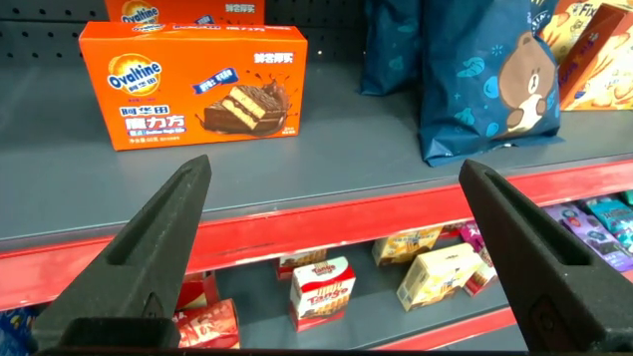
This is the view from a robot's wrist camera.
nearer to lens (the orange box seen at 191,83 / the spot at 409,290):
the orange box seen at 191,83
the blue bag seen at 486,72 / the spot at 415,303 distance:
47.3 centimeters
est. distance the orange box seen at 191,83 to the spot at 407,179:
21.4 centimeters
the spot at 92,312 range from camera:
6.4 centimeters
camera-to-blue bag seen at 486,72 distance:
31.1 centimeters
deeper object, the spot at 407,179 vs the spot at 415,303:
the spot at 415,303
